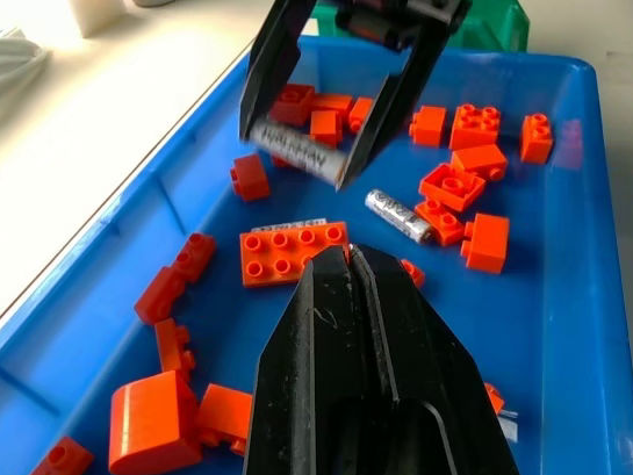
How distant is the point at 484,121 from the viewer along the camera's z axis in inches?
11.86

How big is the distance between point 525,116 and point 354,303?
288mm

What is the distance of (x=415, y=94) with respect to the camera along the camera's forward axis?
7.21 inches

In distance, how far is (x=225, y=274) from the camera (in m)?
0.258

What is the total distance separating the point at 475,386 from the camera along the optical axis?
0.064m

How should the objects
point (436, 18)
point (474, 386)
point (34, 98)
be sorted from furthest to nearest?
1. point (34, 98)
2. point (436, 18)
3. point (474, 386)

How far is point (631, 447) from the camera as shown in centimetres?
13.5

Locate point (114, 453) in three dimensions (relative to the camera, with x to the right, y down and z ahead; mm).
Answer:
(-77, 83, 174)

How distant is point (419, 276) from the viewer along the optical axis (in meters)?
0.239

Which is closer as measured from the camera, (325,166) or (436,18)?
(436,18)

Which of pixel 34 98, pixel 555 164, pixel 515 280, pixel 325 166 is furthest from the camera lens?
pixel 34 98

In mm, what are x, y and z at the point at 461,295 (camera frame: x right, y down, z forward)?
(73, 30, 235)

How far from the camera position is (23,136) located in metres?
0.381

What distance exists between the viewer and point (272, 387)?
2.44 inches

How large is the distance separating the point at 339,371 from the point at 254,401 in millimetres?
12

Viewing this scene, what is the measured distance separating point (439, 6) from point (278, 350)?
0.504 feet

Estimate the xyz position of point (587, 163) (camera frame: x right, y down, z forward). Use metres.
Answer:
(0.128, -0.035, 0.217)

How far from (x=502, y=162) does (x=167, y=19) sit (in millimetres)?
431

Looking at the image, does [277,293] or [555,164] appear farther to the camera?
[555,164]

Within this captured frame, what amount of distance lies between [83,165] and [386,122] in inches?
10.27

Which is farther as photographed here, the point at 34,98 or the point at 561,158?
the point at 34,98

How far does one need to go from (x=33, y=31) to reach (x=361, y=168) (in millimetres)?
511

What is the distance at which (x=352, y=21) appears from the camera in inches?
7.98
